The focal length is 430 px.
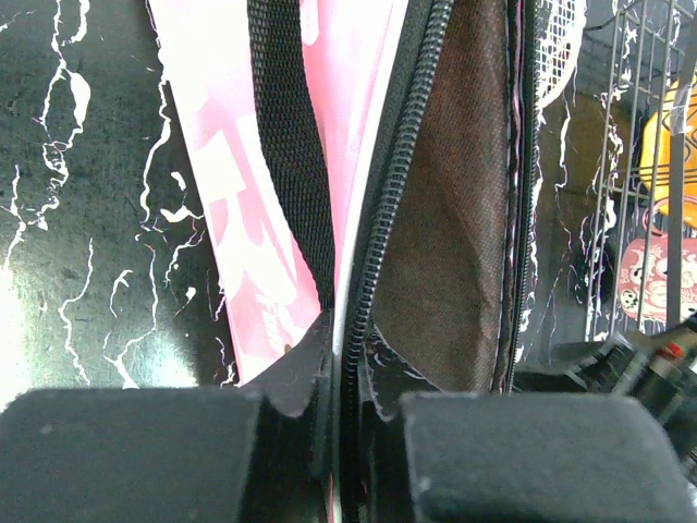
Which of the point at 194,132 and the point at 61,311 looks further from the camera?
the point at 194,132

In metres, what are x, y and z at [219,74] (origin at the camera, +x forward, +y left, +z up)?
(0.247, 0.076, 0.112)

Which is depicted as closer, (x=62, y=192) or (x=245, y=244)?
(x=62, y=192)

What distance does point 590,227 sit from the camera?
1.481 feet

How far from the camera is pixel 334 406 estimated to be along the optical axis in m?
0.100

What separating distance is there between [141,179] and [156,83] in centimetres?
5.6

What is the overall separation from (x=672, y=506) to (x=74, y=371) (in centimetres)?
27.1

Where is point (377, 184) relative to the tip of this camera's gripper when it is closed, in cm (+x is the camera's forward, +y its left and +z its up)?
(-4.6, -0.8, 3.9)

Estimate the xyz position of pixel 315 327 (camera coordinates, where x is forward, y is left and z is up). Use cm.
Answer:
(12.3, 1.0, -1.8)

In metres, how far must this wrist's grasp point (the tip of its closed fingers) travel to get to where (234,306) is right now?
0.143

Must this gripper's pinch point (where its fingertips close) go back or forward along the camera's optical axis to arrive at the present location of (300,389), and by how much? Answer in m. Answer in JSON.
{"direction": "back", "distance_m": 0.071}

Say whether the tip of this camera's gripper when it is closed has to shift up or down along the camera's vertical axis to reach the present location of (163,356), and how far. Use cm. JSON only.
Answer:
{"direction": "down", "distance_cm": 3.6}

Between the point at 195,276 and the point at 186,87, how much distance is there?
11.2 cm

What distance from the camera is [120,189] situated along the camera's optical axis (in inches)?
9.34

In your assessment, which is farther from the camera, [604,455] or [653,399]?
[653,399]

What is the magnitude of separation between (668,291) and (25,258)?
1.450 ft

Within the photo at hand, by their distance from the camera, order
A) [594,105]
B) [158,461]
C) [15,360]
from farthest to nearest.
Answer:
[594,105] → [15,360] → [158,461]

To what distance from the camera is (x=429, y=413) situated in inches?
1.51

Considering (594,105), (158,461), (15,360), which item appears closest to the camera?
(158,461)

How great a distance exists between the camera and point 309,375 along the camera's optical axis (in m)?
0.088

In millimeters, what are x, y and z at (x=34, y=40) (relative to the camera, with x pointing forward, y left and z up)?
(214, 161, 114)

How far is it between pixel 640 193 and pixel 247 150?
0.459 m

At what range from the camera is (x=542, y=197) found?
0.410m

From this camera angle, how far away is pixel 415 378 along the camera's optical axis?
8.6 cm

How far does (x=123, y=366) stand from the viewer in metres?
0.244

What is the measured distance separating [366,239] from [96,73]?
0.212 meters

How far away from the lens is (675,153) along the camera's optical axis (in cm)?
33.5
